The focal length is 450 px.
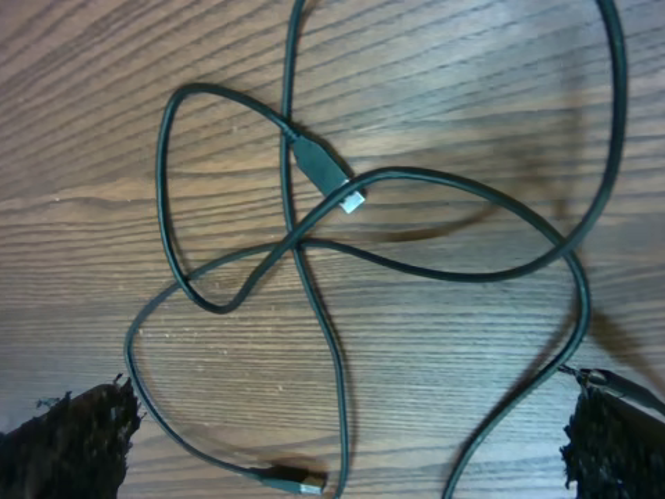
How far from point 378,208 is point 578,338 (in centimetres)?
10.4

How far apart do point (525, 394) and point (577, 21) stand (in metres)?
0.160

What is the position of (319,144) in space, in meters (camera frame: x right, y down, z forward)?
(-0.006, -0.048, 0.206)

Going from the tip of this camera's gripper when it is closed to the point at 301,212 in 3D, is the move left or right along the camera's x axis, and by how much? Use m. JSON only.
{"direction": "left", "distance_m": 0.020}

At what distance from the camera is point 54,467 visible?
0.074 m

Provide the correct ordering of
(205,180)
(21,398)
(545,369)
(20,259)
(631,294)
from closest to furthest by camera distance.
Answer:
1. (631,294)
2. (545,369)
3. (205,180)
4. (20,259)
5. (21,398)

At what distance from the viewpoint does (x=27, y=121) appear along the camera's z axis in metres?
0.270

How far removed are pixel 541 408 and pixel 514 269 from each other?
72 millimetres

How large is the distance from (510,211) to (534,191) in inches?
0.48

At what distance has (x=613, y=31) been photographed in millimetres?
156

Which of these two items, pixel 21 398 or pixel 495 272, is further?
pixel 21 398

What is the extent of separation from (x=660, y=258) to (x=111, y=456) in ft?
0.647

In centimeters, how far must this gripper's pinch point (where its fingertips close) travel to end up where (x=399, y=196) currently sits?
12.7

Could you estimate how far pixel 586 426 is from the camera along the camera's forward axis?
0.291ft

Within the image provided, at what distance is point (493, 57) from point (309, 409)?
0.205 metres

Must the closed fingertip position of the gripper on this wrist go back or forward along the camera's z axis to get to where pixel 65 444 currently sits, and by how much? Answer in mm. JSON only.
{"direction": "back", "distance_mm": 19}

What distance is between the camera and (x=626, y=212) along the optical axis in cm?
17.2

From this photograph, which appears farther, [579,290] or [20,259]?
[20,259]

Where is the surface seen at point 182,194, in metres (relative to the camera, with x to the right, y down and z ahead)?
(-0.081, -0.030, 0.247)

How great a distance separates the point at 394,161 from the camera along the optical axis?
7.87 inches

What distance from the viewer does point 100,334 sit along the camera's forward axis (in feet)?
0.998

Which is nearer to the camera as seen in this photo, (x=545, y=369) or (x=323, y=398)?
(x=545, y=369)

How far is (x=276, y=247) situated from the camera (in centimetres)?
23.1

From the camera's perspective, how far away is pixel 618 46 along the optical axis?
15.6cm

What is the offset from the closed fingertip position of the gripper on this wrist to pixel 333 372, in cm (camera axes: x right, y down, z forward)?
(-0.4, 3.3, 15.2)

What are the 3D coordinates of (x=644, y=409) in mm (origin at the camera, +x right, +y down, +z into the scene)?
(140, 72, 193)

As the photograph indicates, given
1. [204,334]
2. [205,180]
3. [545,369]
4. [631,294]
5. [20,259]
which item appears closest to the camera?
[631,294]
